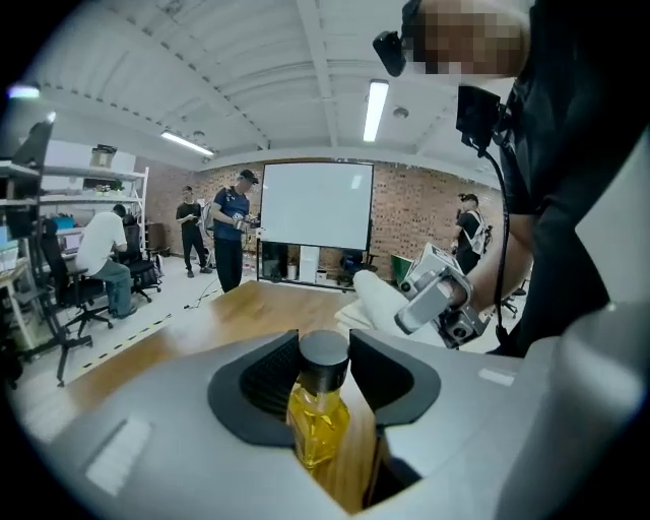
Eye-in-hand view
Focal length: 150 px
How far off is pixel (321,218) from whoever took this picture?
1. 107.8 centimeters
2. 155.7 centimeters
2
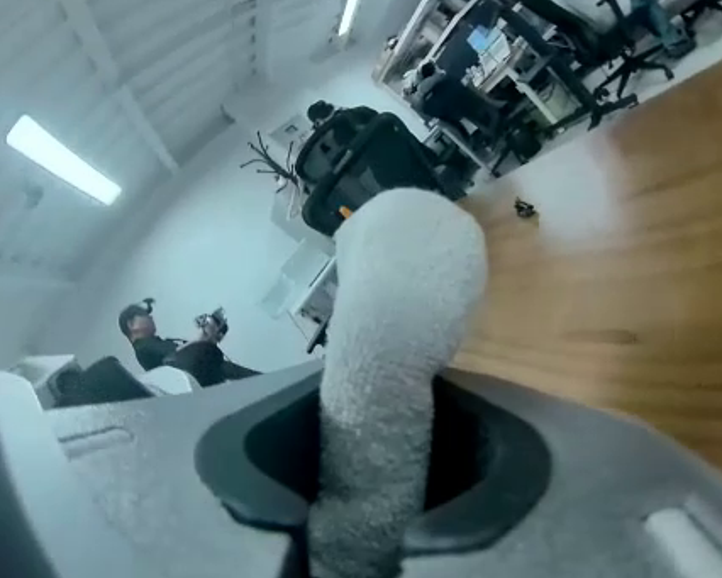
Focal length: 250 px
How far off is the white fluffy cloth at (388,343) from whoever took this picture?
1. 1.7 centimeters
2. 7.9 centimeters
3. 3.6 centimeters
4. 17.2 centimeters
2
